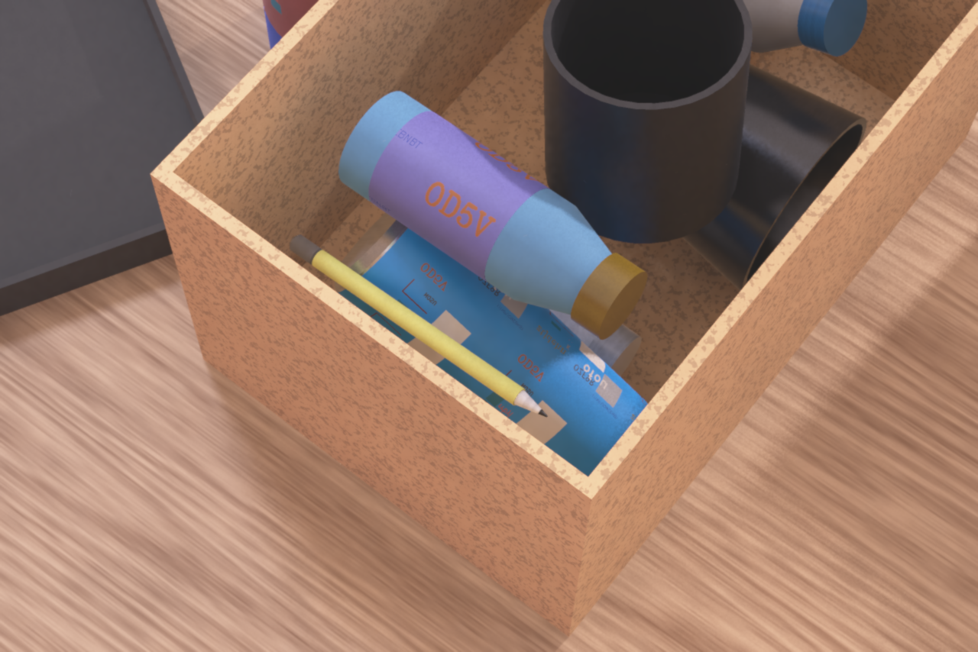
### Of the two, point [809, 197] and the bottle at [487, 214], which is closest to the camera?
The bottle at [487, 214]

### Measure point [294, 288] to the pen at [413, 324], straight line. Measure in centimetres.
About 6.6cm

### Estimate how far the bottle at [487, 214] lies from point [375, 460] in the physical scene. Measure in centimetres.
About 13.4cm

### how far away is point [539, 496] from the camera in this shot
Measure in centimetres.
About 74.9cm

